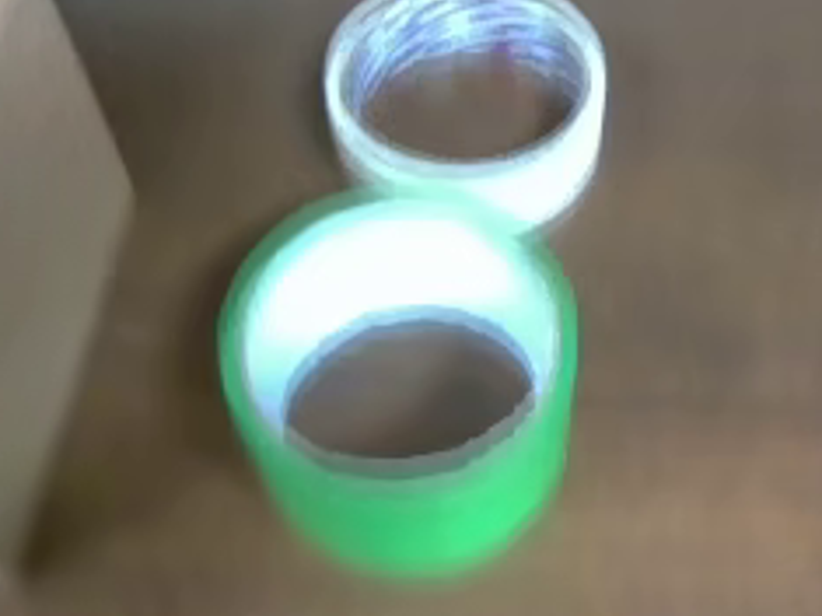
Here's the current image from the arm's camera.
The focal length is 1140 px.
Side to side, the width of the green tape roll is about 0.083 m.
